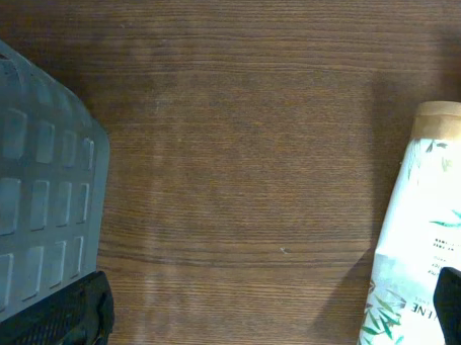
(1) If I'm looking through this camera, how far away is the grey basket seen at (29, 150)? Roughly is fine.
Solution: About 0.17 metres
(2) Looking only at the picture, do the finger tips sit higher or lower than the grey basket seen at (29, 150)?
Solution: Lower
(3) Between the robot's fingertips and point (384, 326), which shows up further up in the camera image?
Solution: The robot's fingertips
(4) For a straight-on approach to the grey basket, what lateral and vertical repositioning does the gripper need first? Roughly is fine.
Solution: Left 0.13 metres, then up 0.01 metres
